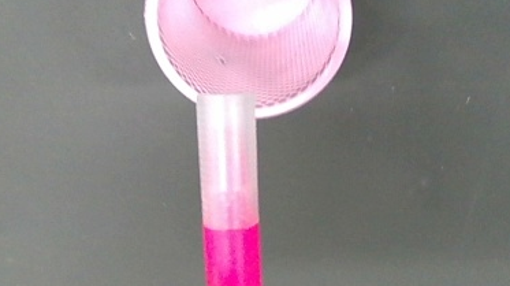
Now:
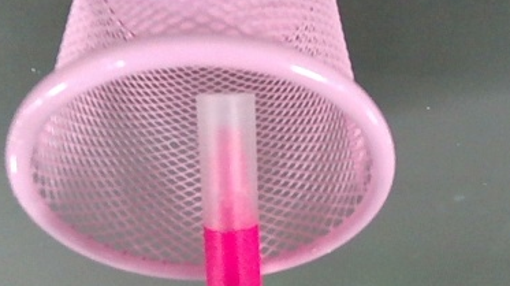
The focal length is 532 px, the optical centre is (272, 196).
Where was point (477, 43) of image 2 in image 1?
[421, 37]
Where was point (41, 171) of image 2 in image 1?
[162, 12]
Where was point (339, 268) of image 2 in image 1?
[333, 258]
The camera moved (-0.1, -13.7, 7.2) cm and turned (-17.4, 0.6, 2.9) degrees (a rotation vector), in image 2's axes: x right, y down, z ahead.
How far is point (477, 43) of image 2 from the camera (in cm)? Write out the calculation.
Same point in image 1: (421, 37)
Lens distortion: small
Corrected for the turn = (421, 37) rotated by (17.4, -0.6, -2.9) degrees = (424, -171)
Parallax in y = -171 − 43 = -214 px
Pixels from centre = -171 − 196 = -367 px
Depth = (focal length × move down − pixels from centre × move ahead) ÷ parallax = (532 × (-13.7) − (-367) × 7.2) ÷ (-214) = (-7288.4 − (-2642.4)) ÷ (-214) = -4646 ÷ (-214) = 21.7 cm
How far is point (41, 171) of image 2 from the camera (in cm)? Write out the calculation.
Same point in image 1: (162, 12)
Lens distortion: small
Corrected for the turn = (162, 12) rotated by (17.4, -0.6, -2.9) degrees = (121, -190)
Parallax in y = -190 − 171 = -361 px
Pixels from centre = -190 − 196 = -386 px
Depth = (focal length × move down − pixels from centre × move ahead) ÷ parallax = (532 × (-13.7) − (-386) × 7.2) ÷ (-361) = (-7288.4 − (-2779.2)) ÷ (-361) = -4509.2 ÷ (-361) = 12.5 cm
